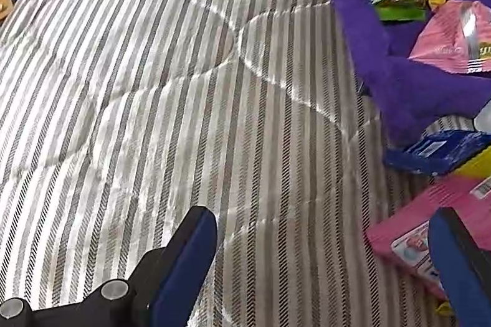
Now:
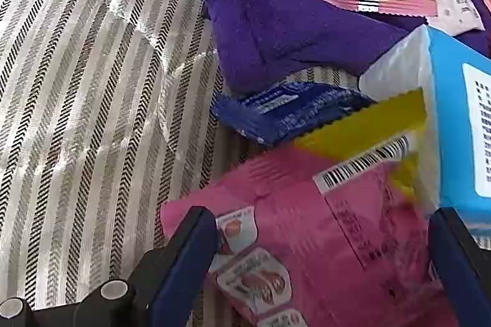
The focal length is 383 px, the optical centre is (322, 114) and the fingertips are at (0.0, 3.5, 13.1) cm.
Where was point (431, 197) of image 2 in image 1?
out of view
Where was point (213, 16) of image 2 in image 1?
[375, 95]
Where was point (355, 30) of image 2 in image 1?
[470, 89]
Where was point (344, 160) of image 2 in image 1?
[488, 176]
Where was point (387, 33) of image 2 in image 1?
[490, 85]
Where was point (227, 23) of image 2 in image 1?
[388, 99]
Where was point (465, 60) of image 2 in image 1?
out of view
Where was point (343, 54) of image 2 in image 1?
[464, 106]
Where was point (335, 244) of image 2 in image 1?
out of view
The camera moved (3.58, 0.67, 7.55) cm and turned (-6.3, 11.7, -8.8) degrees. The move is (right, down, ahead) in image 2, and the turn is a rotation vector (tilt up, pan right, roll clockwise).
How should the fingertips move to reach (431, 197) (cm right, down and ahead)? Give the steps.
In image 1: out of view, so can't triangulate
Estimated depth ≈ 14.2 cm
Right of the camera ≈ 4.2 cm
Down from the camera ≈ 3.2 cm
From the fingertips = (right, down, depth) - fingertips = (4.2, 3.2, 14.2) - (0.0, 3.5, 13.1) = (4.2, -0.3, 1.1) cm
Would closing now pinch that exact spot? maybe
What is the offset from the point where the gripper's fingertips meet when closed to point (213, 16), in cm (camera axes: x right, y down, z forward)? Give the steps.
In image 1: (375, 95)
Lens distortion: too large to triangulate
Estimated depth ≈ 15.1 cm
Right of the camera ≈ -4.5 cm
Down from the camera ≈ -4.1 cm
From the fingertips = (right, down, depth) - fingertips = (-4.5, -4.1, 15.1) - (0.0, 3.5, 13.1) = (-4.5, -7.6, 2.0) cm
Would closing now pinch that exact spot? no
